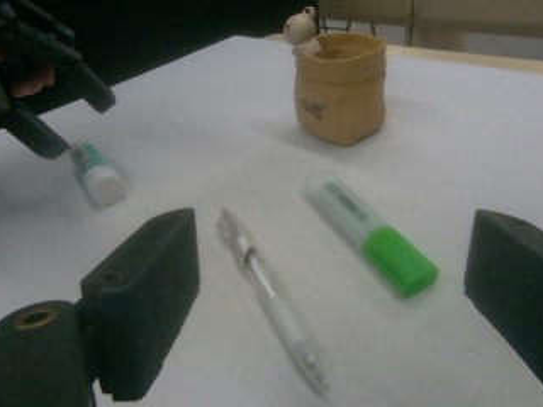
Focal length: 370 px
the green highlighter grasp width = 2.2 centimeters
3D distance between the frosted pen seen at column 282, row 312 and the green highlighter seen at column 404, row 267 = 6.9 centimeters
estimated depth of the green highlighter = 19.7 centimeters
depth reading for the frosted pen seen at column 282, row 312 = 19.5 centimeters
